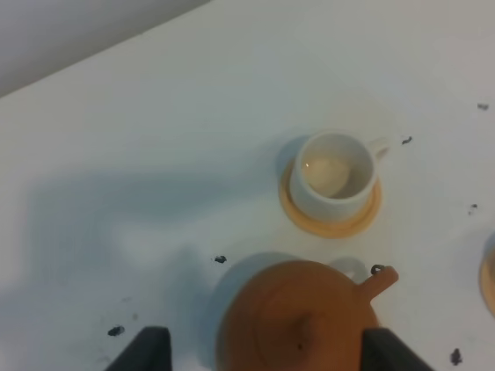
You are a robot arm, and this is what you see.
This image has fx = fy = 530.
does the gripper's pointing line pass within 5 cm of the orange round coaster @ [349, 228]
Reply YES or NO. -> NO
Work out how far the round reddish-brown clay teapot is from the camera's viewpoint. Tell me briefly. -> That's 27.4 cm.
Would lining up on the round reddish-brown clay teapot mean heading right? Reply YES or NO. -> YES
